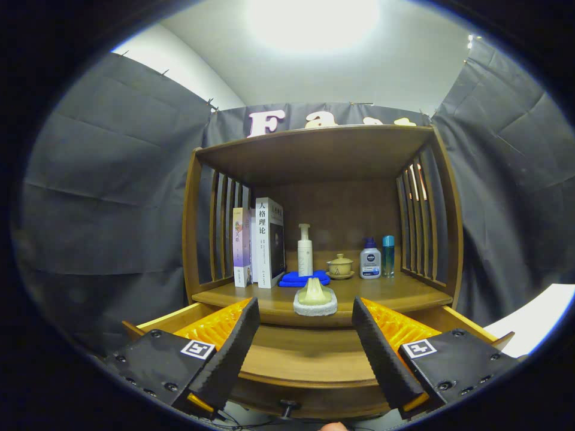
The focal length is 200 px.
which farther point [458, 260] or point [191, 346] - Point [458, 260].
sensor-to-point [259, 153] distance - 453 millimeters.
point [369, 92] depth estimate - 2333 millimeters.
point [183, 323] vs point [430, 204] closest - Point [183, 323].
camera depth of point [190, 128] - 1177 millimeters.
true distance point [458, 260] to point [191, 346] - 363 millimeters.
